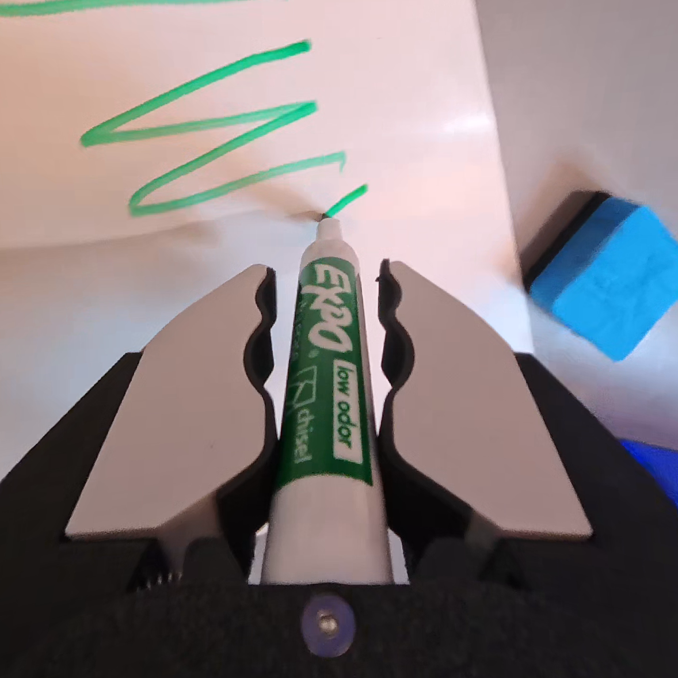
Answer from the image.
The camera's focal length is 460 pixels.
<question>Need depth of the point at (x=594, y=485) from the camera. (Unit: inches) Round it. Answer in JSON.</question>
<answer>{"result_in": 3}</answer>
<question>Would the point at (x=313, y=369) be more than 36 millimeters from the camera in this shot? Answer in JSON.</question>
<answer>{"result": true}</answer>
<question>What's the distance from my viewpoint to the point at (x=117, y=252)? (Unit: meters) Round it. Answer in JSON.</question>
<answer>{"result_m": 0.14}</answer>
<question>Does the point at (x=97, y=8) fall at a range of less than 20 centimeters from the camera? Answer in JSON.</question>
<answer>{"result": true}</answer>
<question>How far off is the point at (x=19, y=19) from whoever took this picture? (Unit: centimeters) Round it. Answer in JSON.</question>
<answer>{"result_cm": 11}</answer>
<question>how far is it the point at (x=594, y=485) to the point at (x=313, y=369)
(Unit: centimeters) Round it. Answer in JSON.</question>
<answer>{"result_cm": 5}</answer>
